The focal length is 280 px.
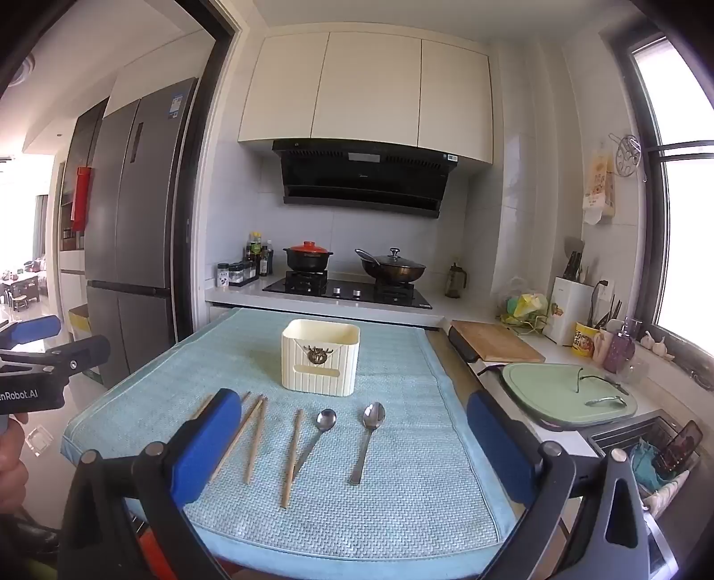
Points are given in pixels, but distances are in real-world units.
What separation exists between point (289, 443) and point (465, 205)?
1.56 metres

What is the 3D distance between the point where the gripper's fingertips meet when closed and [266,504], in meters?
0.29

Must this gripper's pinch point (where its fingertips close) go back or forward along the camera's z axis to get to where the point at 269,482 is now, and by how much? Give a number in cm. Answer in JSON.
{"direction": "forward", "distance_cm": 19.2}

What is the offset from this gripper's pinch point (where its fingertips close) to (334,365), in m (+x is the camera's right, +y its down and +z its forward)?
(-0.039, 0.078, 0.419)

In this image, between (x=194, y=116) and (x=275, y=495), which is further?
(x=194, y=116)

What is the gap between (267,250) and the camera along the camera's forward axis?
59.36 inches

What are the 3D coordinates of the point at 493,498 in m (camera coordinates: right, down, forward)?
(0.214, 0.288, 0.302)

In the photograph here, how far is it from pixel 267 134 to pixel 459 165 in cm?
98.0

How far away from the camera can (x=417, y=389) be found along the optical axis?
62.5 cm

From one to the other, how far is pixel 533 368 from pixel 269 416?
2.074 feet

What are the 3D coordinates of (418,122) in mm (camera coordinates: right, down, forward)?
(303, -861, 1033)

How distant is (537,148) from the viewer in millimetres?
894

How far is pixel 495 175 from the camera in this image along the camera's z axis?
104.4 cm

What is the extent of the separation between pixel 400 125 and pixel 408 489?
1320mm

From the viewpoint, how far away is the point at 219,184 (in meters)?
1.04

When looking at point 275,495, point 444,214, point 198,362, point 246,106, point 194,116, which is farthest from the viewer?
point 444,214

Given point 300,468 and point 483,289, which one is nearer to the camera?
point 300,468

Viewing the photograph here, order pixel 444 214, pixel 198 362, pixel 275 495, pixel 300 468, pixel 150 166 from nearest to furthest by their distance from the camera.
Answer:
pixel 275 495 < pixel 300 468 < pixel 198 362 < pixel 150 166 < pixel 444 214

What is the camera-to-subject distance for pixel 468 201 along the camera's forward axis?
4.668 ft

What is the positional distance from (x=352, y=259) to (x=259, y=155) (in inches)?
33.54

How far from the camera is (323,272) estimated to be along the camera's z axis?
4.562ft

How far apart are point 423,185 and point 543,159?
2.127ft

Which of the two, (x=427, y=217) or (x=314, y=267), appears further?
(x=427, y=217)

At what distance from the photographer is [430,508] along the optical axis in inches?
11.72

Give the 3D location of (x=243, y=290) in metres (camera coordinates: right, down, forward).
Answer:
(-0.482, -0.081, 1.144)

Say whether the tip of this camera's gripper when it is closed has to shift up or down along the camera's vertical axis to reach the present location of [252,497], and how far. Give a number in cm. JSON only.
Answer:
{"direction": "down", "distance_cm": 21.6}

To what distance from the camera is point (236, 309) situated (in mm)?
1045
